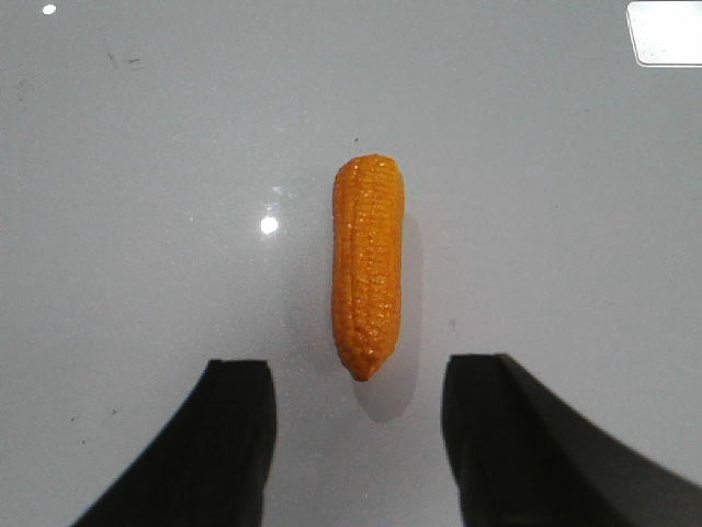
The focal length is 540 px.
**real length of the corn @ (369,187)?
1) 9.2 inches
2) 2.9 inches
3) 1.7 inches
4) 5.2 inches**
4) 5.2 inches

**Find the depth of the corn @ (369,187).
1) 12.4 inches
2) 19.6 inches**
1) 12.4 inches

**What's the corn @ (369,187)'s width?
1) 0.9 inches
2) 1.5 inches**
2) 1.5 inches

